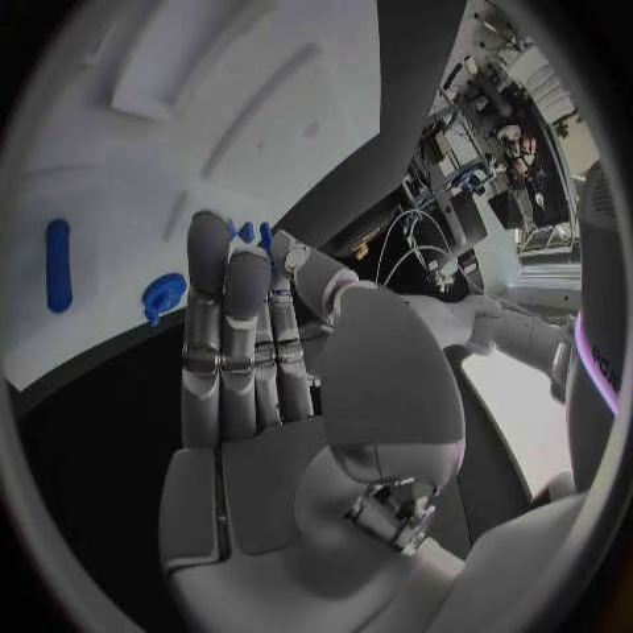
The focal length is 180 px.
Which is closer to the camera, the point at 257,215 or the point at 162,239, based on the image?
the point at 162,239

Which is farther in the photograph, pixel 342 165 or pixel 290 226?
pixel 290 226

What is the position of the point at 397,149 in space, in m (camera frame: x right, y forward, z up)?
(0.163, 0.256, 0.252)

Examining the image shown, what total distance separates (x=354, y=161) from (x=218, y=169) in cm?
20.8

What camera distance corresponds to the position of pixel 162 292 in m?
0.171

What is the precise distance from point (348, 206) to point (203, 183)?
1.248 ft

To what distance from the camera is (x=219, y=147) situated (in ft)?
0.315

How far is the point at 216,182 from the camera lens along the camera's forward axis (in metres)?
0.122

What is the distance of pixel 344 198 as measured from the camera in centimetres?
35.3

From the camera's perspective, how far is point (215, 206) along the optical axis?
145mm

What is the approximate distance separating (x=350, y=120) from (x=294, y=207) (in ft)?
0.475

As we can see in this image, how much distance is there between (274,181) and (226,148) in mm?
77

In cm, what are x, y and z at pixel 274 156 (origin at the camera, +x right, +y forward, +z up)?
(-3.4, 13.7, 11.9)

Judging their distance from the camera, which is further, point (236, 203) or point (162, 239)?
point (236, 203)

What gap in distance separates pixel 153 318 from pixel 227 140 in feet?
0.692

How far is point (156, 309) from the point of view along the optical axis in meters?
0.182

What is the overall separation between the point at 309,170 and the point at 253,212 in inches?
3.16

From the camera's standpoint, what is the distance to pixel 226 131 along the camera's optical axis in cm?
8.9

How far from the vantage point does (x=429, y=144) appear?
797mm

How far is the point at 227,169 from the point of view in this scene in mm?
118

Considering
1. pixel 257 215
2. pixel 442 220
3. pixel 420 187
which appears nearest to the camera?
pixel 257 215

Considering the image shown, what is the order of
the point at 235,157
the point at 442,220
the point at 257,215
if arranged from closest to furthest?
the point at 235,157, the point at 257,215, the point at 442,220

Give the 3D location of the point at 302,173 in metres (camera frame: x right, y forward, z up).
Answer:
(-0.011, 0.187, 0.137)
